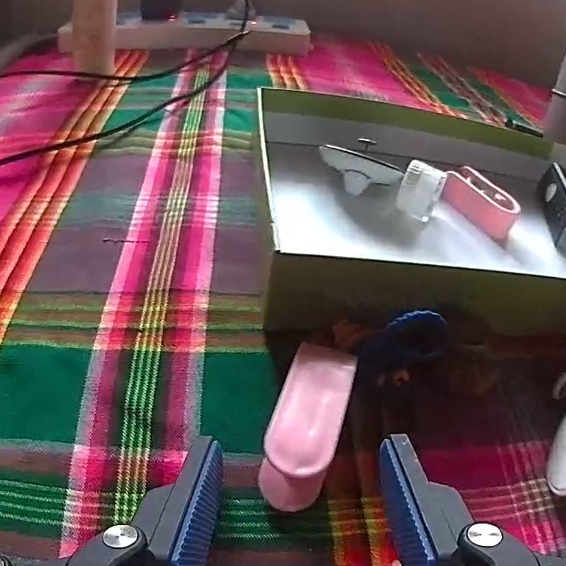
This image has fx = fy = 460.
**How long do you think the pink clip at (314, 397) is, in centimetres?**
4.8

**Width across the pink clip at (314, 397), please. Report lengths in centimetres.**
1.8

